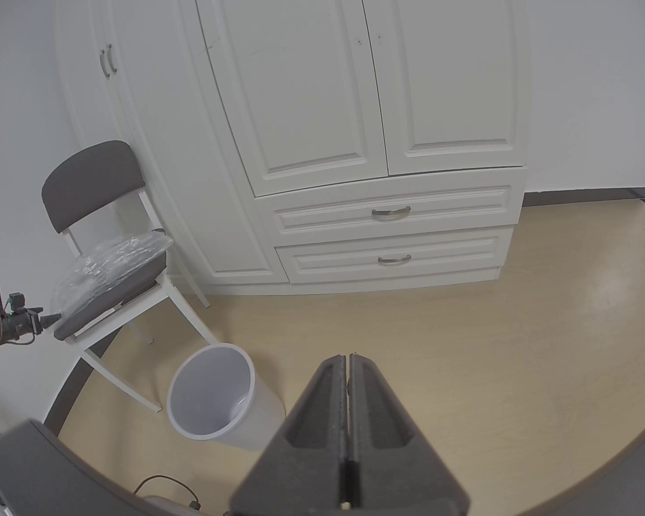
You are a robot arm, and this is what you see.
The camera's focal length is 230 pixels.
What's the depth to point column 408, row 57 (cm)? 38
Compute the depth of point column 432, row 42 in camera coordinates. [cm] 34
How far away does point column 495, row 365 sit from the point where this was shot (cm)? 51
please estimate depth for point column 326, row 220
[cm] 68
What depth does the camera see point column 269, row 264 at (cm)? 86
